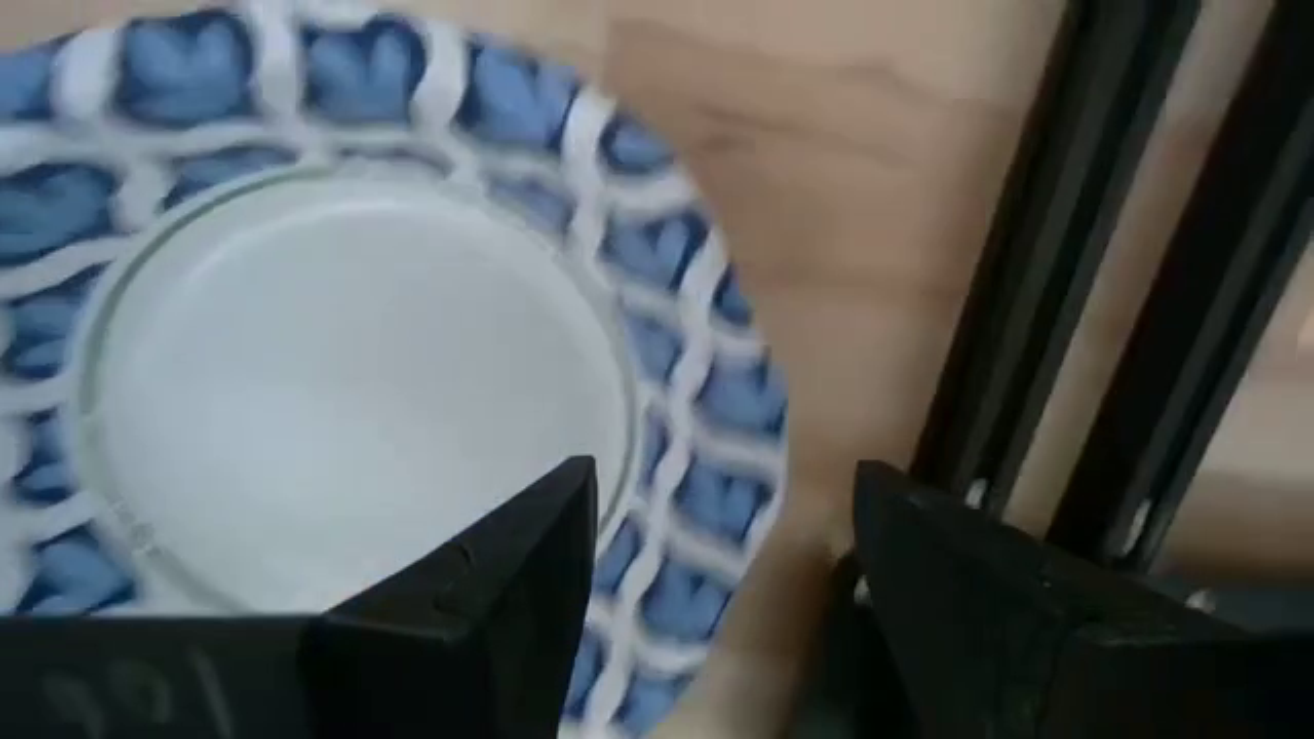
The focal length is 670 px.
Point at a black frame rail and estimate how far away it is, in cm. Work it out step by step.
Position in the image: (1068, 267)
Endpoints: (995, 220), (1100, 260)
Apparent span = sqrt((1100 - 995)^2 + (260 - 220)^2) = 112 px
True span ≈ 2.6 cm
Depth = focal length * true span / apparent span = 670 * 2.6 / 112 = 15.6 cm
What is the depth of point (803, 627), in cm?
20.7
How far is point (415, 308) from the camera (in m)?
0.16
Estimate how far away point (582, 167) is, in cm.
14.2
